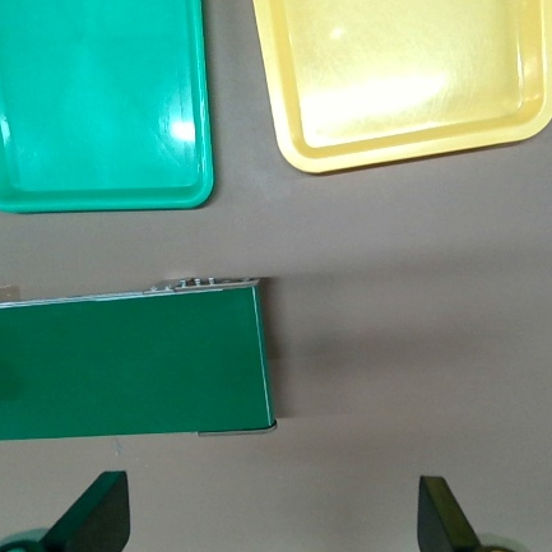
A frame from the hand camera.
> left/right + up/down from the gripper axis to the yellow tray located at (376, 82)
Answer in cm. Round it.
To line the gripper up with the yellow tray located at (376, 82) in its own frame, it should move 8 cm right and 24 cm up.
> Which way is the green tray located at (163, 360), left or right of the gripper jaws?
The answer is left.
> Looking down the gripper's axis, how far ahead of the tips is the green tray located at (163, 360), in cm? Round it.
The green tray located at (163, 360) is 33 cm ahead.
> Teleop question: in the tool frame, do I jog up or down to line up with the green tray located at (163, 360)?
For pointing at the green tray located at (163, 360), the required vertical shift in the gripper frame is down.
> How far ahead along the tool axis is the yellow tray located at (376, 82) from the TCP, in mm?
Roughly 349 mm ahead of the tips.
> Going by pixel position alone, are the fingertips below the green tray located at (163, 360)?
Yes.
